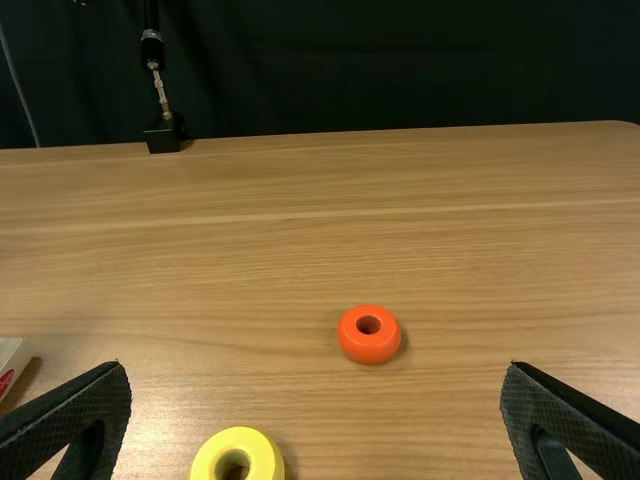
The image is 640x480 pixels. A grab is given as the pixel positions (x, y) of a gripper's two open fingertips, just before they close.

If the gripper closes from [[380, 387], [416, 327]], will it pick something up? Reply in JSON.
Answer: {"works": false, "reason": "slips"}

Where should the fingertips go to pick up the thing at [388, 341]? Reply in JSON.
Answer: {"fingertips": [[323, 338], [415, 345]]}

